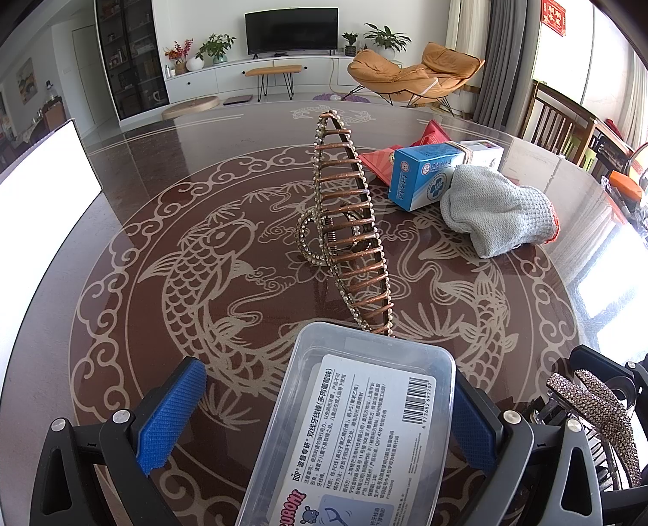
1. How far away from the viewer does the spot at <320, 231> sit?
11.4 cm
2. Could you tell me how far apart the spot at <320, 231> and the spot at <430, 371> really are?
7.2 cm
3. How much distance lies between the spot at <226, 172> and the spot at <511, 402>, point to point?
26.8 cm
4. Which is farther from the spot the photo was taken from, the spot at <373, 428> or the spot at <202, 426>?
the spot at <202, 426>
